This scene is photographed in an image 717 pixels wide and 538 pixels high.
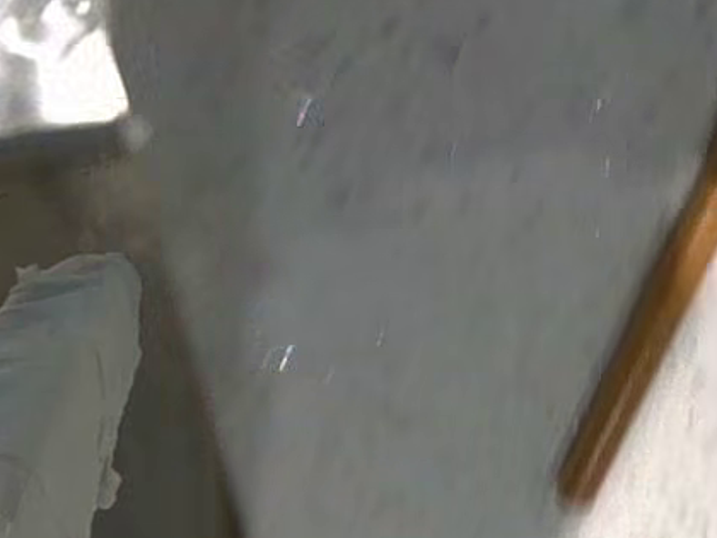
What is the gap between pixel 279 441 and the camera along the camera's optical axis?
0.639ft

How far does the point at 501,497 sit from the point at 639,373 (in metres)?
0.037

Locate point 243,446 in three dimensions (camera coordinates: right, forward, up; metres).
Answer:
(-0.020, 0.195, -0.032)

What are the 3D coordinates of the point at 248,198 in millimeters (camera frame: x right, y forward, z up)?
(-16, 170, 10)

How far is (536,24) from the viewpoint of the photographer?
6.22 inches

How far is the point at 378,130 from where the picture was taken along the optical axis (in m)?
0.165

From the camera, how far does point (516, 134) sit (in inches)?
6.54

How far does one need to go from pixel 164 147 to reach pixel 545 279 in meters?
0.063

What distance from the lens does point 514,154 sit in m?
0.168

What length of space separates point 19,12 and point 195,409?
213 millimetres

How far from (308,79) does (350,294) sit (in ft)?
0.120

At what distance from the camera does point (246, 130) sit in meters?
0.164

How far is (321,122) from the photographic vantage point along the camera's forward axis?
0.164 meters

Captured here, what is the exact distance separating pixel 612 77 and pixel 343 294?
54 mm

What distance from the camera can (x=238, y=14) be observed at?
156 millimetres

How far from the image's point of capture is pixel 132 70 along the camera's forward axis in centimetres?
15.9

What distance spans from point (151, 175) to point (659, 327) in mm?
86

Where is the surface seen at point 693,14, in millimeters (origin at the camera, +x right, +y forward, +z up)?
(48, 158, 36)
